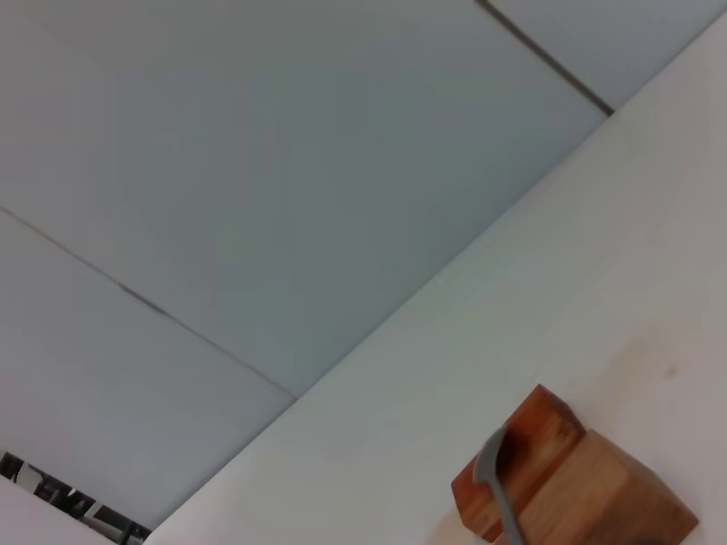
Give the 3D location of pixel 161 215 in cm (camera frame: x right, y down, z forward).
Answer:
(-17.6, -5.0, 58.2)

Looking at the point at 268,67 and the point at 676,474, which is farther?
the point at 268,67

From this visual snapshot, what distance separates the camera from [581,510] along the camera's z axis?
0.200 m

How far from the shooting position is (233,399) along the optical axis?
713 millimetres

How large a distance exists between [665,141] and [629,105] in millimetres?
84

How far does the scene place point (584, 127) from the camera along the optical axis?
466 millimetres

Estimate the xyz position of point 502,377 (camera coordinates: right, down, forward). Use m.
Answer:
(0.068, 0.054, 0.357)

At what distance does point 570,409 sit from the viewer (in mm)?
288

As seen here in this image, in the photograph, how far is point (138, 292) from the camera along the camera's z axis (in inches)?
25.40

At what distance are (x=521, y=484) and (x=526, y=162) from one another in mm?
292

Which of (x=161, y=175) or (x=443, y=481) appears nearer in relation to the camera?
(x=443, y=481)

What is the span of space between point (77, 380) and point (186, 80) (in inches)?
15.80

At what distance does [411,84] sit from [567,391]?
0.838 ft

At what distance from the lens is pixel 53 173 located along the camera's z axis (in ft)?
1.897

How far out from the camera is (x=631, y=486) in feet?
0.627

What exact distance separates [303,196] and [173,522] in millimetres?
514

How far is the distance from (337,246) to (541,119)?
191 millimetres

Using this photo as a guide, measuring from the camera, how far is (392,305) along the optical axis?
23.24 inches

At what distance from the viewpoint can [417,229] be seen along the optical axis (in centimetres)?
54.0

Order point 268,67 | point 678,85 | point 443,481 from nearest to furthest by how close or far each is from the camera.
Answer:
point 443,481
point 678,85
point 268,67

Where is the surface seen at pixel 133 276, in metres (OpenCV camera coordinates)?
(-0.218, 0.002, 0.633)

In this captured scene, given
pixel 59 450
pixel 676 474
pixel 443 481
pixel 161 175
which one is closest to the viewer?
pixel 676 474

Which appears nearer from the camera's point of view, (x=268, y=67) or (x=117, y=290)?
(x=268, y=67)
